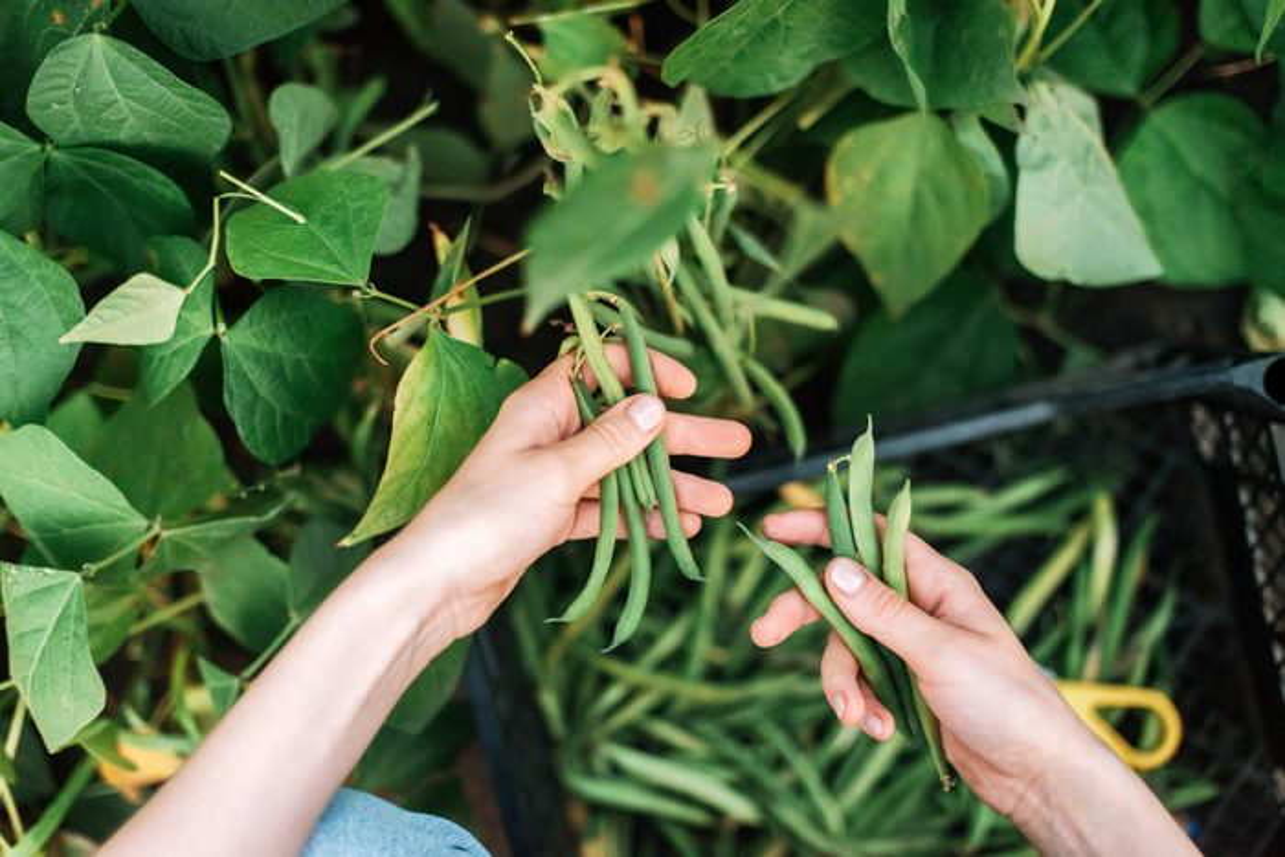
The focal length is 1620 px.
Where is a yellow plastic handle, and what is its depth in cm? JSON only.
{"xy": [1128, 700], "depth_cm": 83.4}
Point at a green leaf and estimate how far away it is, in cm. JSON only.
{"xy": [435, 426], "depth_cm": 62.0}
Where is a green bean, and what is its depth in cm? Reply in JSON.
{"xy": [902, 586], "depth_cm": 64.1}
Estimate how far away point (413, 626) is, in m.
0.597
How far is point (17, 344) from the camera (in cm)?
62.8
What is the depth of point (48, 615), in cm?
62.4
